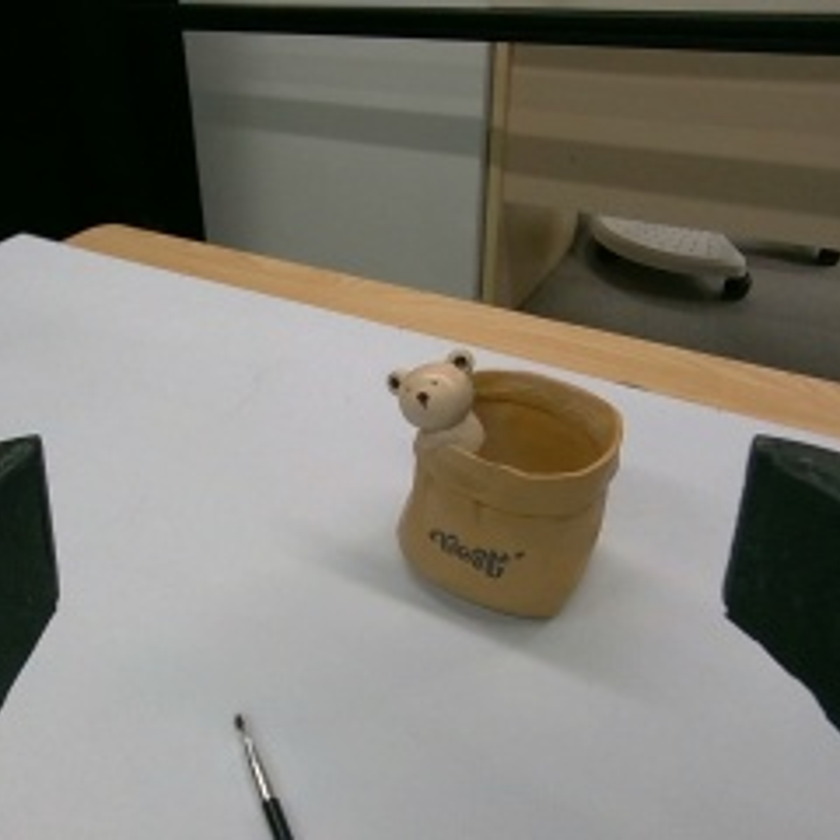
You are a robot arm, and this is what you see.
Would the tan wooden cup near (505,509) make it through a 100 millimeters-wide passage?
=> Yes.
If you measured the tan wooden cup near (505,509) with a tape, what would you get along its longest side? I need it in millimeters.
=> 98 millimeters.
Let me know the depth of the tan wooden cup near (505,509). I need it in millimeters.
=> 275 millimeters.
